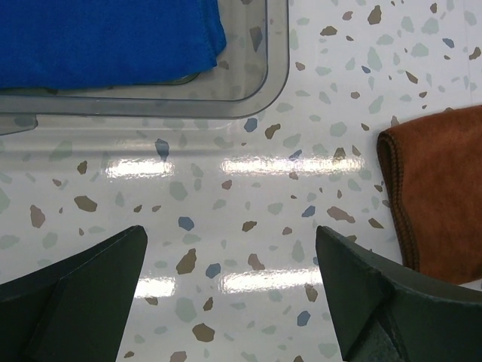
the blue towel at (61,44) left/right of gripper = left
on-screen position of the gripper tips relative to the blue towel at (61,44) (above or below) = below
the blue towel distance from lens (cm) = 24
